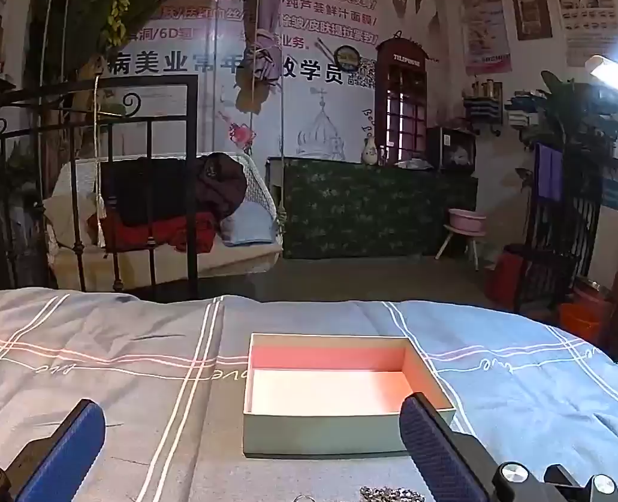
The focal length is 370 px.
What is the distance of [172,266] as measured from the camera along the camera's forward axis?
58.26 inches

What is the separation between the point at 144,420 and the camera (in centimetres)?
32.3

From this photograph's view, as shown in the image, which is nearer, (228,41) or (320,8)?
(228,41)

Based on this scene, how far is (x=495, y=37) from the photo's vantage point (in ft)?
9.02

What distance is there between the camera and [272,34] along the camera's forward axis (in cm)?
237.7

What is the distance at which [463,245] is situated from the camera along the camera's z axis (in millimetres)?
3129

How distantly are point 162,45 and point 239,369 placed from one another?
277.3cm

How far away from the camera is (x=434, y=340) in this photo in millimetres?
538

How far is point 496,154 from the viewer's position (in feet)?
9.92

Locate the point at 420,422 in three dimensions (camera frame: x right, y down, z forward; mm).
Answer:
(33, 46, 92)

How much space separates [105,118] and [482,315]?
1.05 meters

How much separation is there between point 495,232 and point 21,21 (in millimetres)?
4143

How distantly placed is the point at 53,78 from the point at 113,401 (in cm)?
212.5

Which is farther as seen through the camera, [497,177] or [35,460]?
[497,177]

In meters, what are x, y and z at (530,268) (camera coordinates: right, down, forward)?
(1.342, 0.061, 1.926)

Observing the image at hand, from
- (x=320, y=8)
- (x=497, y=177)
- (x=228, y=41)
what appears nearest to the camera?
(x=228, y=41)

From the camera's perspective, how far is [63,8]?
1.41 m

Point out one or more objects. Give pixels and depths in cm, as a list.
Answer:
- striped bedcover (73, 369): 38.7 cm
- open pale green box (331, 432): 29.2 cm
